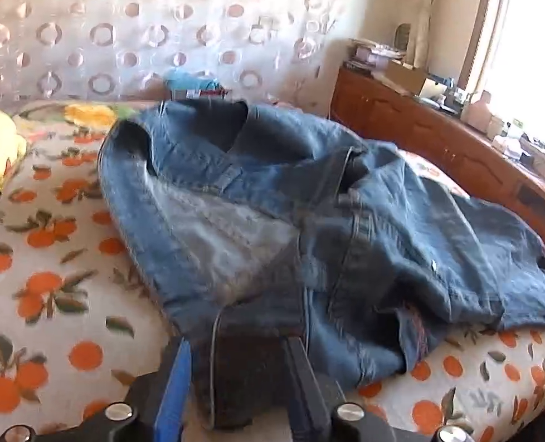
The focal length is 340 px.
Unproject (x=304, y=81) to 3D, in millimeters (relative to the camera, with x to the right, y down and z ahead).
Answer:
(236, -967, 2235)

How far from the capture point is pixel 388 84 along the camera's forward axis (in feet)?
6.330

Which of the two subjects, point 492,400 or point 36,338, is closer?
point 36,338

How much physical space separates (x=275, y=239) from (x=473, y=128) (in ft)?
5.989

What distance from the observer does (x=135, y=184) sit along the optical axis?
0.879ft

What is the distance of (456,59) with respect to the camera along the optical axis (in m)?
1.814

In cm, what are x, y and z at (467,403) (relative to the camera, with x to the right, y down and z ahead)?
(14.9, 12.7, 19.7)

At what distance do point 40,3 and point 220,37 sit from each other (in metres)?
1.120

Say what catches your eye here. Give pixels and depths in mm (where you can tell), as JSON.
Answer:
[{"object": "jeans", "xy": [300, 236]}, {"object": "bed", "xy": [38, 314], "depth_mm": 174}]

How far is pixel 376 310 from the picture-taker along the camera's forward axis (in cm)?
20.7

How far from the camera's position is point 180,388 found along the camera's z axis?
0.278 feet

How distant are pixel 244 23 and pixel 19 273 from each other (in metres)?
2.122

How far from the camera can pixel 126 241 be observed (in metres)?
0.229

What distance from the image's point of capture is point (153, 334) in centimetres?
19.0

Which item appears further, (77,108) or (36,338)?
(77,108)

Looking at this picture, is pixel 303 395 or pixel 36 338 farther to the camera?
pixel 36 338

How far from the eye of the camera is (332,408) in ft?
0.244

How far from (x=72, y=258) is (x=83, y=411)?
123 millimetres
